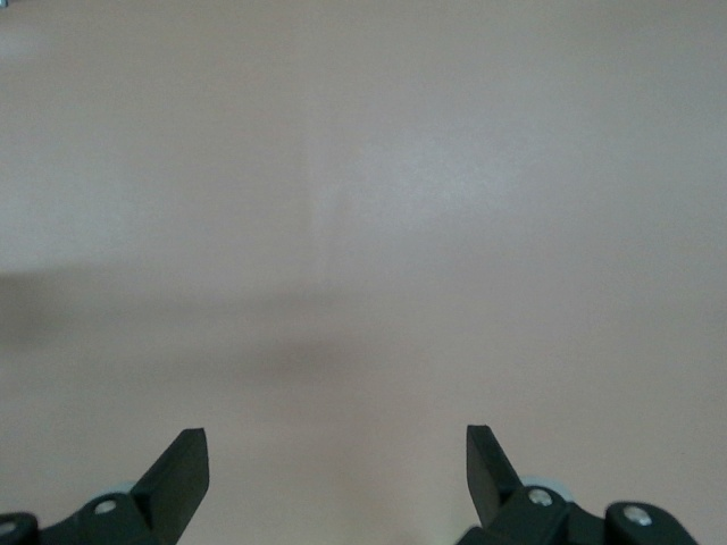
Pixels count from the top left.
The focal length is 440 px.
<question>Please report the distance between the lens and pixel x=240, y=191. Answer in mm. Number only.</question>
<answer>644</answer>
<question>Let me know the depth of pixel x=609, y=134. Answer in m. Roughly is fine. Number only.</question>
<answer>0.63</answer>
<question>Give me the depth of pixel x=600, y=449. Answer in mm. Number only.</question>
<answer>688</answer>
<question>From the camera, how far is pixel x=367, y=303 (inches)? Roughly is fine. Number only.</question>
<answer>26</answer>
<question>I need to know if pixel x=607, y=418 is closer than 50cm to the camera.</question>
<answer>No</answer>
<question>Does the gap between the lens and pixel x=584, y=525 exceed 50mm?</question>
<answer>Yes</answer>
